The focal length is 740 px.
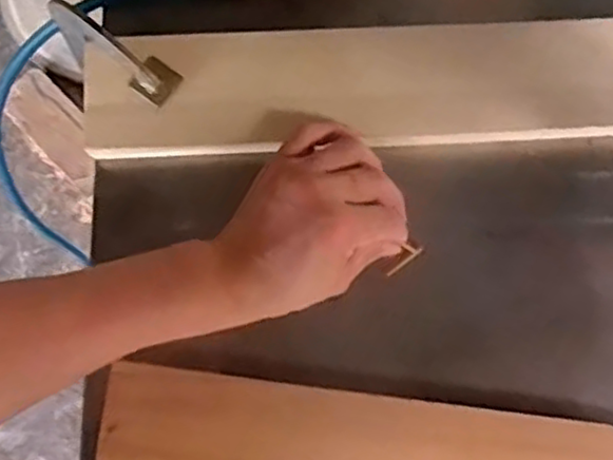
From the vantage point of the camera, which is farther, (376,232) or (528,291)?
(528,291)

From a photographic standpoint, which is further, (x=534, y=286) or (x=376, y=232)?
(x=534, y=286)

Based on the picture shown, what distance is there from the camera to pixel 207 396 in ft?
1.59

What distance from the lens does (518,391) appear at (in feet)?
1.62

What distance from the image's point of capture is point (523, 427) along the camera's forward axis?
19.16 inches

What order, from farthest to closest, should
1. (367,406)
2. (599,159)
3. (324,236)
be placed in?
(599,159)
(367,406)
(324,236)

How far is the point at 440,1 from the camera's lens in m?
0.56

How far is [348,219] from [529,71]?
0.19m

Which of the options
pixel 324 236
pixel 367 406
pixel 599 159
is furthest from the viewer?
pixel 599 159

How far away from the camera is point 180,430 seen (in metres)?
0.48

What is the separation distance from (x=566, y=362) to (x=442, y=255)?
0.11 m

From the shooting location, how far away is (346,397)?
1.591ft

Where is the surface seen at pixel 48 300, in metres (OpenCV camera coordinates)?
(-0.142, 0.038, 0.408)

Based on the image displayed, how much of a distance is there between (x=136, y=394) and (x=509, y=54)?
0.34 meters

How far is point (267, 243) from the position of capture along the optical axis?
441mm

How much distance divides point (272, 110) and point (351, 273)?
0.410 ft

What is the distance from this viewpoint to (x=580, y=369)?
51.1 cm

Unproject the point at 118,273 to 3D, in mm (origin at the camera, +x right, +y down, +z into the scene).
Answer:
(-109, 25, 432)

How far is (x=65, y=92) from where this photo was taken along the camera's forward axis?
1.43m

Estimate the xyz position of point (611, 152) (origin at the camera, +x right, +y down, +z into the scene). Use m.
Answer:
(0.223, -0.057, 0.536)

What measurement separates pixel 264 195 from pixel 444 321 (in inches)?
5.86

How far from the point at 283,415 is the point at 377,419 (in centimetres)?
6.1

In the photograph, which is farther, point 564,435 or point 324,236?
point 564,435
